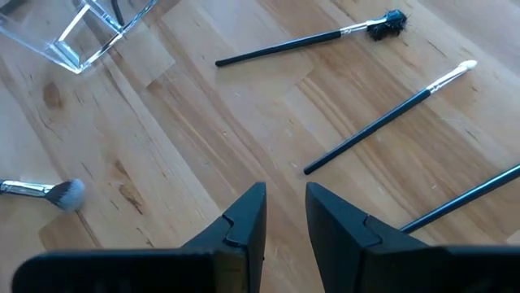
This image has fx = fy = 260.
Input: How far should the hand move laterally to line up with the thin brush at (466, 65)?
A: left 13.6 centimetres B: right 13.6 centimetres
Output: B: right 13.6 centimetres
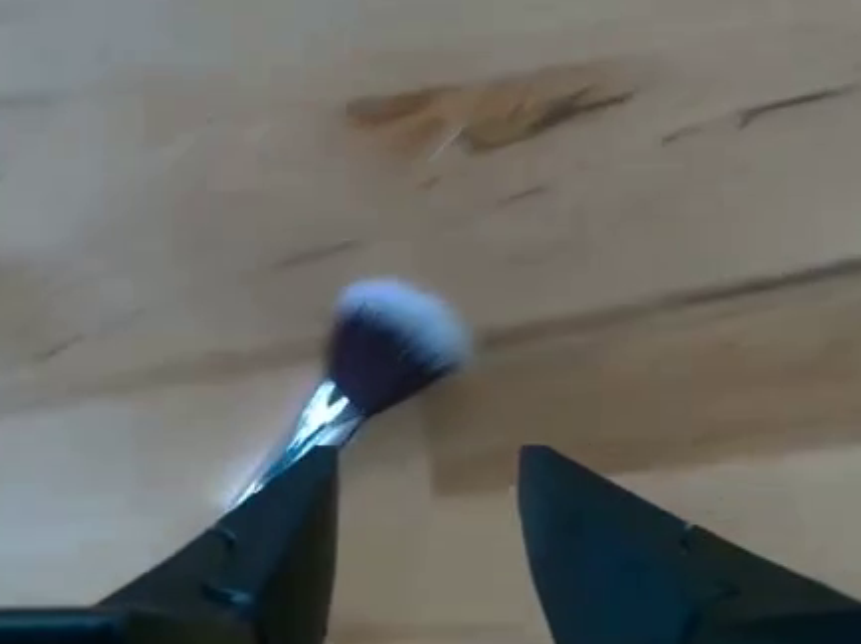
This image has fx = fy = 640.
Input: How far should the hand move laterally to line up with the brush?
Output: left 0.7 centimetres
